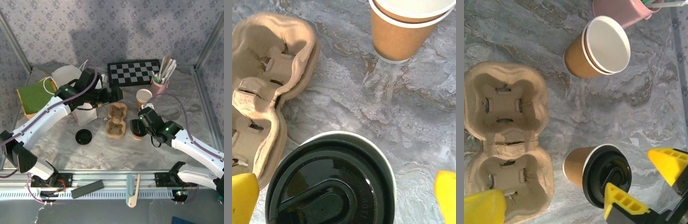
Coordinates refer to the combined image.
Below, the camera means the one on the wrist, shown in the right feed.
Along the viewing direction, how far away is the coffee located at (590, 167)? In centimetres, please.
roughly 28.7 centimetres
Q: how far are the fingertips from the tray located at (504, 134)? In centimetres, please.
roughly 21.1 centimetres
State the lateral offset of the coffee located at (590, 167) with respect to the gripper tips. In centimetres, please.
left 2.0 centimetres
